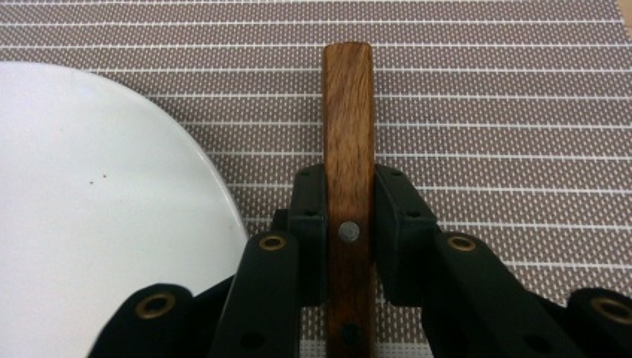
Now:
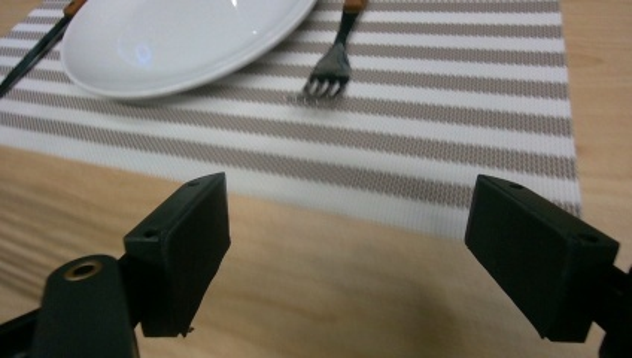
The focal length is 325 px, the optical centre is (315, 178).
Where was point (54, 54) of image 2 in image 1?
out of view
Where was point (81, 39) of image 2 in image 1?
out of view
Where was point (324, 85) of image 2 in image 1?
out of view
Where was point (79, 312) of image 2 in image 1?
on the gripper
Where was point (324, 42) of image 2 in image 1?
out of view
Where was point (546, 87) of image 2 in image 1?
out of view
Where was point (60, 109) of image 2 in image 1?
out of view
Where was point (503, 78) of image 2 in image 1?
out of view
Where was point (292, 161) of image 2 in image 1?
out of view
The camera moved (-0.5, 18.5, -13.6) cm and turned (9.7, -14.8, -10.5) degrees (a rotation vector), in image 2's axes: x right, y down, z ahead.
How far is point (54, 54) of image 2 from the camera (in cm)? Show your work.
In image 1: out of view, so can't triangulate
Depth by eye ≈ 27.0 cm
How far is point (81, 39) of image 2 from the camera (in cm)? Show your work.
In image 1: out of view, so can't triangulate
Depth by eye ≈ 24.5 cm
